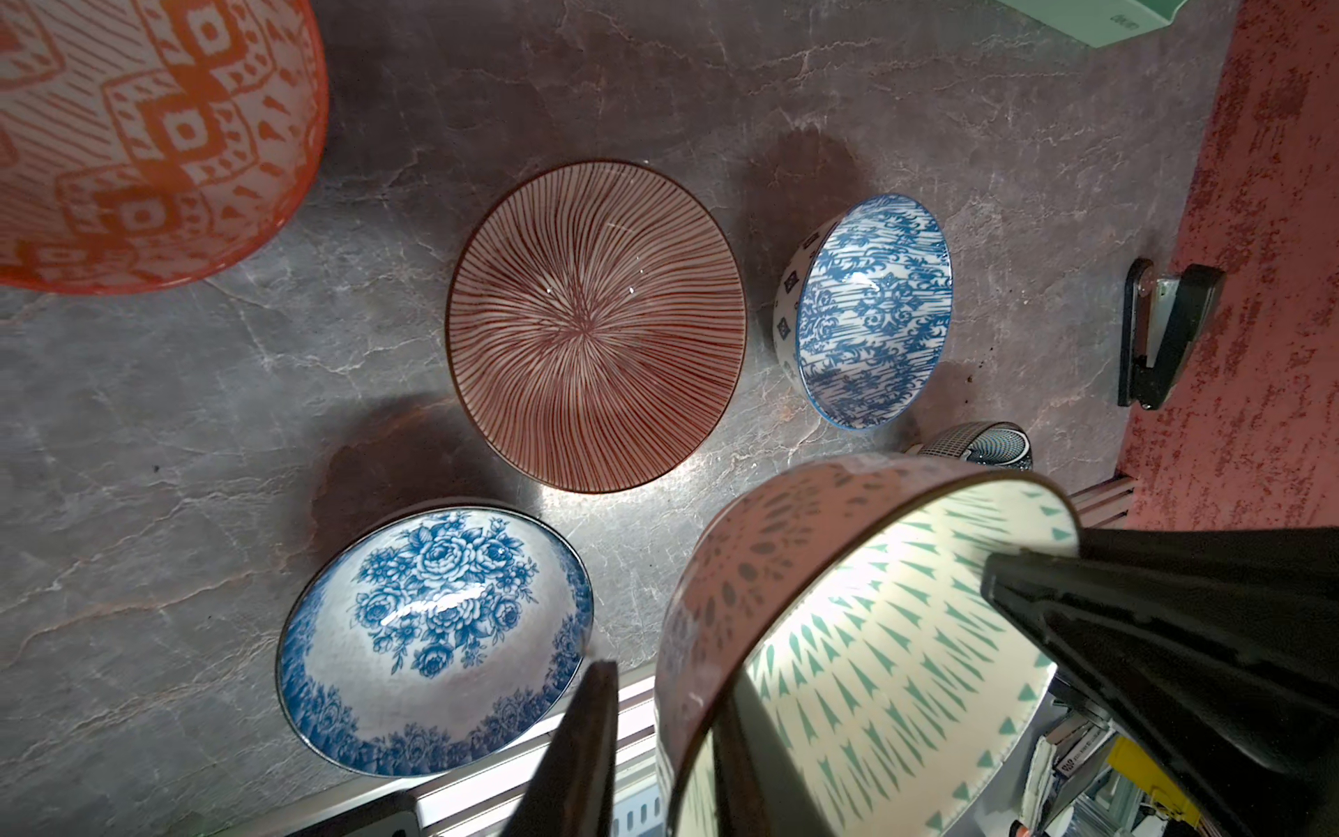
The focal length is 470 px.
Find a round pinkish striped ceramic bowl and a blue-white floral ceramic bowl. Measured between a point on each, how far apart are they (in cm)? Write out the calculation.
Round pinkish striped ceramic bowl: pixel (597, 315), depth ≈ 21.4 cm
Blue-white floral ceramic bowl: pixel (439, 629), depth ≈ 23.5 cm
Offset across the image ≈ 16.4 cm
Depth offset = 23.5 - 21.4 = 2.1 cm
Total distance = sqrt(offset across the image^2 + depth offset^2) = sqrt(16.4^2 + 2.1^2) = 16.5 cm
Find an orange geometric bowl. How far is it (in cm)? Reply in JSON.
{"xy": [164, 102], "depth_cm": 15.5}
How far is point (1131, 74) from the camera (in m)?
0.398
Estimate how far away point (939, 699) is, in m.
0.143
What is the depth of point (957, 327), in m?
0.376
